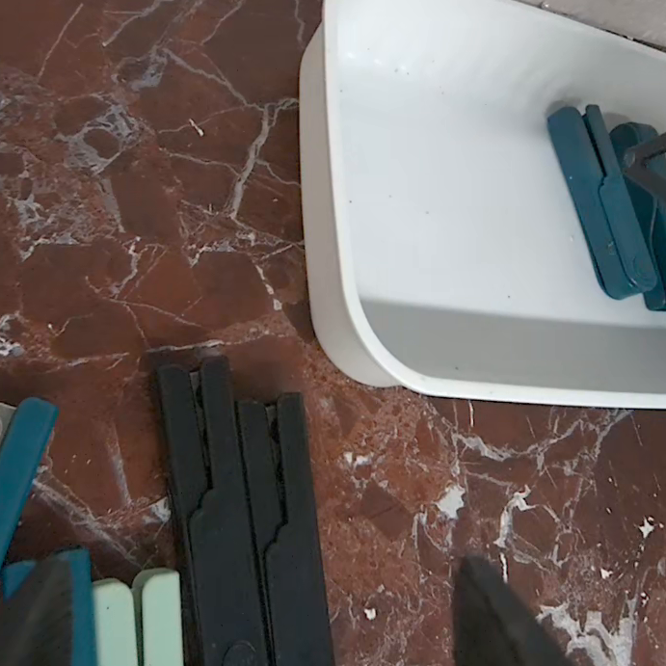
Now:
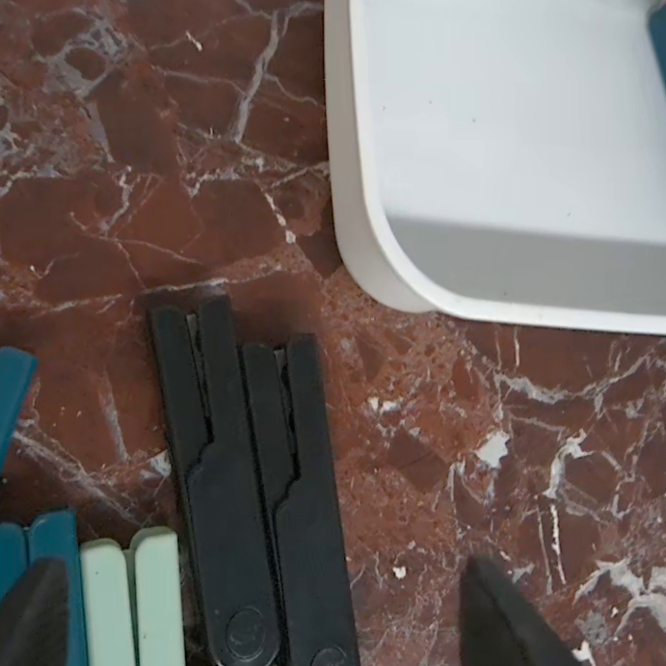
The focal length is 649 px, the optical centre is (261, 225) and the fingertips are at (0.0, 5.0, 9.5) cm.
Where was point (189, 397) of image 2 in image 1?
[191, 447]
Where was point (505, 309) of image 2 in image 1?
[459, 386]
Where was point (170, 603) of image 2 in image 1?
[172, 639]
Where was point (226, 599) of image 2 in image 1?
[222, 634]
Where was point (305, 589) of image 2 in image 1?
[291, 625]
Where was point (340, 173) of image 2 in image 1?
[315, 253]
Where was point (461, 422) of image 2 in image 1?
[423, 476]
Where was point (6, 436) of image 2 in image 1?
[29, 479]
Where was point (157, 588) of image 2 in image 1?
[161, 624]
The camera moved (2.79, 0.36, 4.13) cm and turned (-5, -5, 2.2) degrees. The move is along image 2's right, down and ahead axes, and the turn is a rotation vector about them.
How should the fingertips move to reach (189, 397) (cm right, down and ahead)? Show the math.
In image 1: (191, 447)
Lens distortion: small
Without the rotation = (191, 447) rotated by (5, 5, -2.2) degrees = (256, 386)
Shift in x = 256 − 189 = 67 px
Pixels from centre = 256 − 261 = -5 px
Depth = (focal length × move right − pixels from centre × move ahead) ÷ shift = (649 × 2.79 − (-5) × 4.13) ÷ 67 = (1810.71 − (-20.65)) ÷ 67 = 1831.36 ÷ 67 = 27.3 cm
Right of the camera ≈ -3.0 cm
Down from the camera ≈ 6.8 cm
Offset = (right, down, depth) − fingertips = (-3.0, 6.8, 27.3) − (0.0, 5.0, 9.5) = (-3.0, 1.8, 17.8) cm
Between the fingers? no
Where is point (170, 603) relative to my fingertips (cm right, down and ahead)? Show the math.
In image 1: (172, 639)
Lens distortion: small
Without the rotation = (172, 639) rotated by (5, 5, -2.2) degrees = (246, 563)
Shift in x = 246 − 170 = 76 px
Pixels from centre = 246 − 261 = -15 px
Depth = (focal length × move right − pixels from centre × move ahead) ÷ shift = (649 × 2.79 − (-15) × 4.13) ÷ 76 = (1810.71 − (-61.95)) ÷ 76 = 1872.66 ÷ 76 = 24.6 cm
Right of the camera ≈ -3.5 cm
Down from the camera ≈ 13.4 cm
Offset = (right, down, depth) − fingertips = (-3.5, 13.4, 24.6) − (0.0, 5.0, 9.5) = (-3.5, 8.4, 15.1) cm
Between the fingers? no
